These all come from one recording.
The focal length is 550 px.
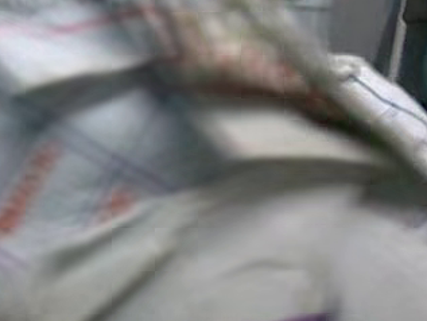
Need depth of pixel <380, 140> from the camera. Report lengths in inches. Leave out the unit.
2.3
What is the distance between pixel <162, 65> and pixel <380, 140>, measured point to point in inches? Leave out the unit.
1.0
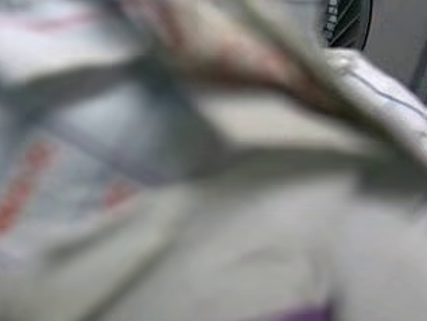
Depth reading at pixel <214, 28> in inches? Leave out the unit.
2.2
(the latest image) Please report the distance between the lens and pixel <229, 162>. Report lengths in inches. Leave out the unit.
2.2
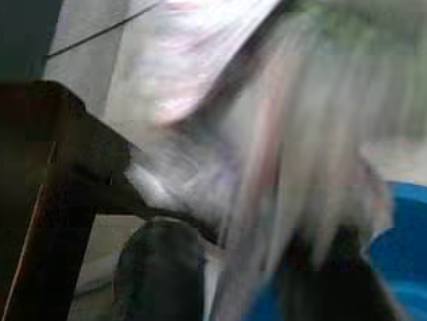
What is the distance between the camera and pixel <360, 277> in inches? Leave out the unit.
2.7
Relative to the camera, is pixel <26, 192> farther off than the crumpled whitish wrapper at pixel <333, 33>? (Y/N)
Y.
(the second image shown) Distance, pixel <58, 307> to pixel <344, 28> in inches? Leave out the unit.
21.5
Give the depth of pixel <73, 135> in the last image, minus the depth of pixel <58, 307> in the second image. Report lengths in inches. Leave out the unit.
11.2
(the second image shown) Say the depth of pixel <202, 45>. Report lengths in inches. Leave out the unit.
2.1
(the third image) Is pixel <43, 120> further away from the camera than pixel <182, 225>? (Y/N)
Y.
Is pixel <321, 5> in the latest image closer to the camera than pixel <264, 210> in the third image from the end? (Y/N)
N.
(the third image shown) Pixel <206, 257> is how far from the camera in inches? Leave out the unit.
3.2
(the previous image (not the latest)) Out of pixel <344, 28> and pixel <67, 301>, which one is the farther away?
pixel <344, 28>
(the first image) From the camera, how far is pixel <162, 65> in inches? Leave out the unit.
2.2
